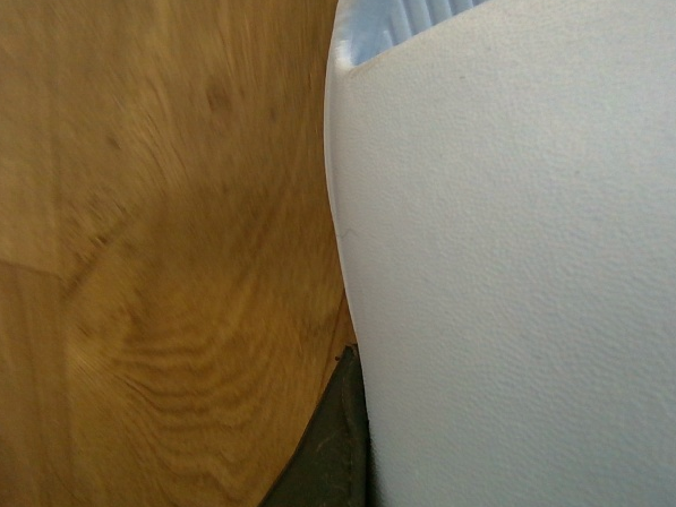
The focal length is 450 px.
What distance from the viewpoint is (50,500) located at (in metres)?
0.224

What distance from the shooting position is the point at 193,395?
0.175 m

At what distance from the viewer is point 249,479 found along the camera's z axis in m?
0.184

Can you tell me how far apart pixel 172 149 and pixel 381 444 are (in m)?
0.110

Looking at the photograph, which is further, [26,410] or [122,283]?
[26,410]

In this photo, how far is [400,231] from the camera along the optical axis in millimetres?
66

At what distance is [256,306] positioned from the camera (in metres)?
0.153

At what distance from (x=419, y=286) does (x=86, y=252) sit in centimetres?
14.1

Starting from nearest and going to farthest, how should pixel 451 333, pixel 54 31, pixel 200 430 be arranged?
1. pixel 451 333
2. pixel 54 31
3. pixel 200 430

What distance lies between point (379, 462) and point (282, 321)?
0.088m

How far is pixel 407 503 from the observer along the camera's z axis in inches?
2.46

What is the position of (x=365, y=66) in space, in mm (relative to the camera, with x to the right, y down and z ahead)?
(4, -29, 70)

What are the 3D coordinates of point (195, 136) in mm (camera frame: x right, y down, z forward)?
(-43, -35, 136)

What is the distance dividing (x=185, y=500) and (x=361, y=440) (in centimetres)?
17.2

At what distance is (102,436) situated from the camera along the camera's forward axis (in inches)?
7.74

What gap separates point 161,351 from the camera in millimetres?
170

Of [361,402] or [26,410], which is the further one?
[26,410]

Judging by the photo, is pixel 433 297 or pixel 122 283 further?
pixel 122 283

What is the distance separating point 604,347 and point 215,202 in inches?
4.54

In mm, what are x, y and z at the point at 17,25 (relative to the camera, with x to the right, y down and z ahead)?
(-98, -70, 137)

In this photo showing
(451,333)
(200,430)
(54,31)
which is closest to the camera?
(451,333)

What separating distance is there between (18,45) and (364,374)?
14.8 centimetres

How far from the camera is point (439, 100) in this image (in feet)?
0.203
